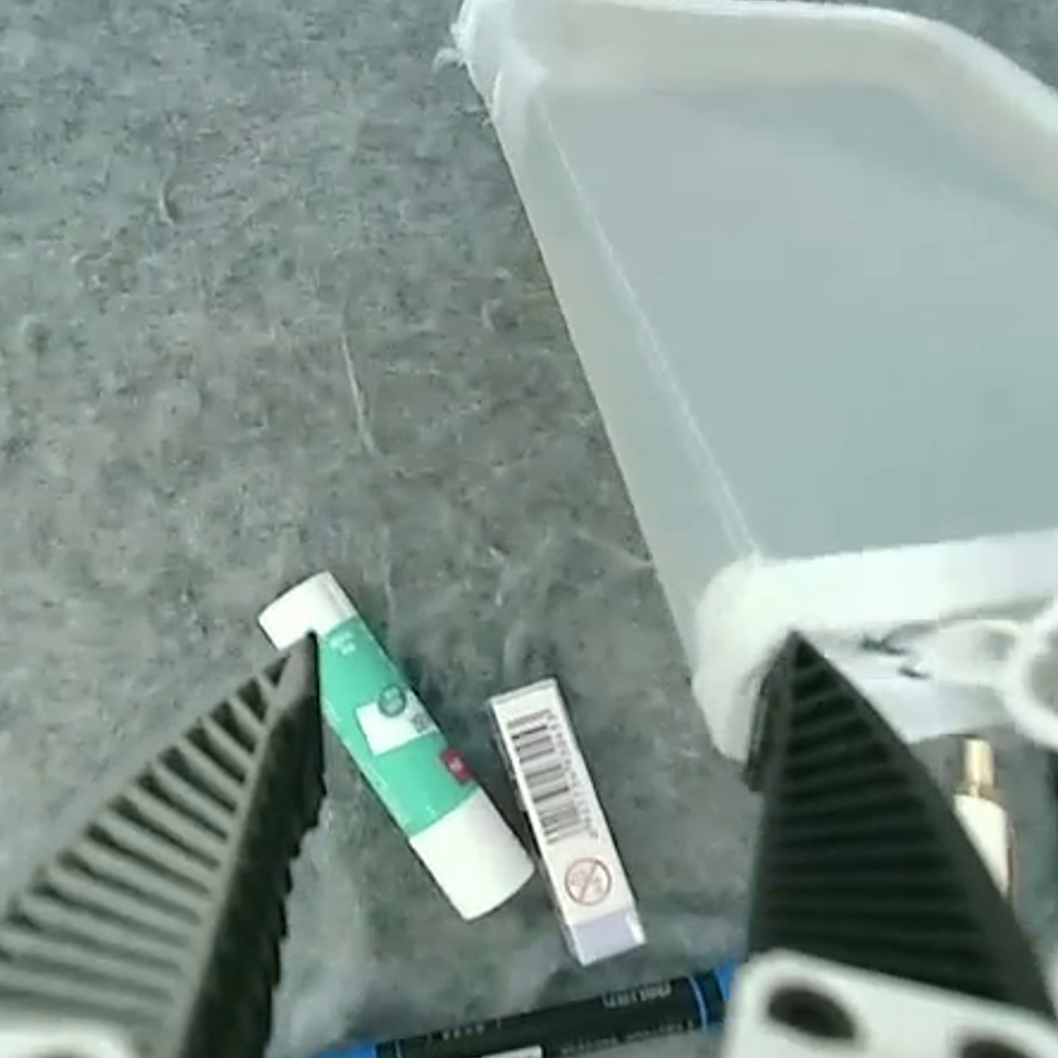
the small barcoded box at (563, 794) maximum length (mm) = 61
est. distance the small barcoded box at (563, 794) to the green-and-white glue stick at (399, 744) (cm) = 4
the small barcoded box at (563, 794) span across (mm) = 16
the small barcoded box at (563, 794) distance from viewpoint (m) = 0.24
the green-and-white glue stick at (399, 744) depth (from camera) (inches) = 9
